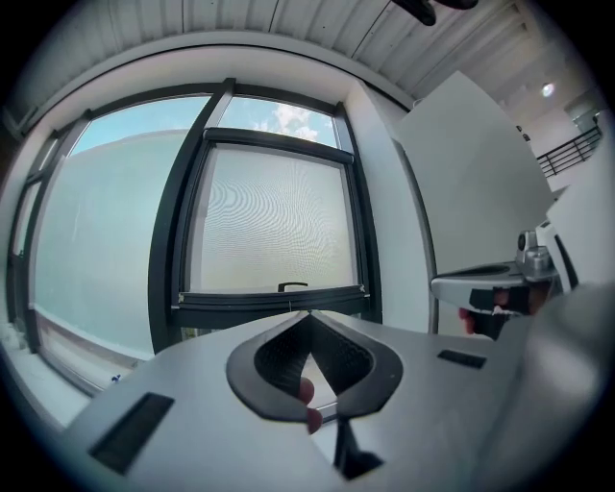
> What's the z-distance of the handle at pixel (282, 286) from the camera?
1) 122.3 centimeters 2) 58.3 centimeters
2)
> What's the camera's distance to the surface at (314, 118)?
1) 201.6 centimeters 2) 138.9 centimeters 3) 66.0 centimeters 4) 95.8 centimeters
4)
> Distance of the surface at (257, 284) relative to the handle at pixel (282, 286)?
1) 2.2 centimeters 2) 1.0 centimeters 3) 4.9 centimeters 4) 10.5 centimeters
4)
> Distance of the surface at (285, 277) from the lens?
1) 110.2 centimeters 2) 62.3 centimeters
2)
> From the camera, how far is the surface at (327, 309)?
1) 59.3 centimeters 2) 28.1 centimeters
1)
